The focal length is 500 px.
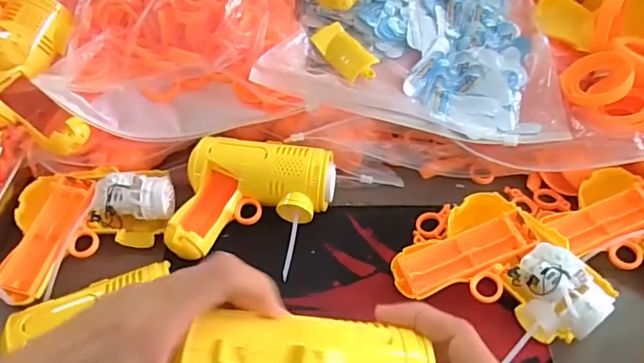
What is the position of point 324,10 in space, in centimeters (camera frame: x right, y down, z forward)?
(0.2, -17.1, 49.8)

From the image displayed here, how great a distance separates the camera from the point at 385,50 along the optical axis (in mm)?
477

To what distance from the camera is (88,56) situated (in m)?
0.464

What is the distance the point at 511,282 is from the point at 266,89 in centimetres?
26.9

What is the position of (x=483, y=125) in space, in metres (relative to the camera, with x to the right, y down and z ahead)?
(0.148, -0.052, 0.459)

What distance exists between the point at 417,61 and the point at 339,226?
0.576ft

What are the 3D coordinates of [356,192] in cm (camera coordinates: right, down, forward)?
(3.4, 1.1, 48.2)

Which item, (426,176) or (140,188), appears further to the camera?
(426,176)

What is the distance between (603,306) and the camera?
363mm

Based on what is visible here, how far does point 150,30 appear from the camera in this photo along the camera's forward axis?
48.2cm

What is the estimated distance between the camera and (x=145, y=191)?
43.0 cm

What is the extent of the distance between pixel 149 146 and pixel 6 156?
0.124 m

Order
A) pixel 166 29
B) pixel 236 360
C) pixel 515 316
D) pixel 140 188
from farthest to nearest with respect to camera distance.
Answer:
1. pixel 166 29
2. pixel 140 188
3. pixel 515 316
4. pixel 236 360

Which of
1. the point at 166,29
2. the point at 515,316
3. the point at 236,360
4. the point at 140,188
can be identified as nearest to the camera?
the point at 236,360

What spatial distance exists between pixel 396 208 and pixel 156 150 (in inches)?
9.24

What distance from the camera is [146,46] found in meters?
0.493

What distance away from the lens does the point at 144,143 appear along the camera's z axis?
1.551 feet

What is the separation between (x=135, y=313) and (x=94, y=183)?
27.6cm

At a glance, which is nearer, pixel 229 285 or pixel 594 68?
pixel 229 285

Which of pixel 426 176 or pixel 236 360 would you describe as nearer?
pixel 236 360

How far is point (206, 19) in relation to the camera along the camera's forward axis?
47.4cm

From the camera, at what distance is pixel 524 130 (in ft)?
1.489

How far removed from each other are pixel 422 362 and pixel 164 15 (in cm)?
39.2
